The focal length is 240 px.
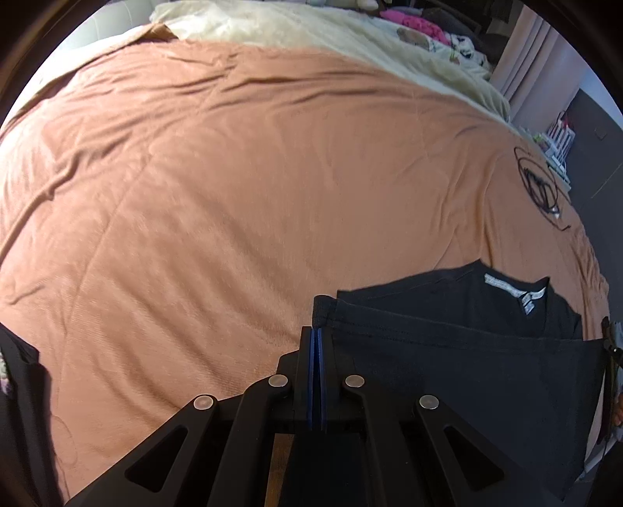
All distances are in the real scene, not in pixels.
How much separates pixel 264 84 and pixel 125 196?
11.70 inches

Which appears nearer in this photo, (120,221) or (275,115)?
(120,221)

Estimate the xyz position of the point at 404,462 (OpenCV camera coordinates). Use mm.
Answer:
(22, 47, 41)

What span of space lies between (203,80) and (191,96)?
60 mm

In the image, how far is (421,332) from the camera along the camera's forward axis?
0.548 feet

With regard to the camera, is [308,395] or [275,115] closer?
[308,395]

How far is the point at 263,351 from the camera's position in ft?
0.508

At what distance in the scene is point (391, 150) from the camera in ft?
0.977

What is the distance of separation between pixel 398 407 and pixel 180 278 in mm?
171

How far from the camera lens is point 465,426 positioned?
0.050 metres

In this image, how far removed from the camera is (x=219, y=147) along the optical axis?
0.249 meters

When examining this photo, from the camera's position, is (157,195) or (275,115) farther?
(275,115)

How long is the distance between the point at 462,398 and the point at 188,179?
338 mm

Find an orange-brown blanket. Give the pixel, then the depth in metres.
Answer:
(233,194), 0.216 metres

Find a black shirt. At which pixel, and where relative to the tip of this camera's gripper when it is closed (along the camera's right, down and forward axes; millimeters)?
(467, 351), offset (138, 38, 41)

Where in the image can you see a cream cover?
[331, 35]

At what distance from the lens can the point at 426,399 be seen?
64 mm

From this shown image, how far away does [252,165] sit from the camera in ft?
0.788

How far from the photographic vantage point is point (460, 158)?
324 millimetres

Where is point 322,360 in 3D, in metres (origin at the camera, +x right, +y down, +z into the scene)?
(0.004, 0.037, 0.091)
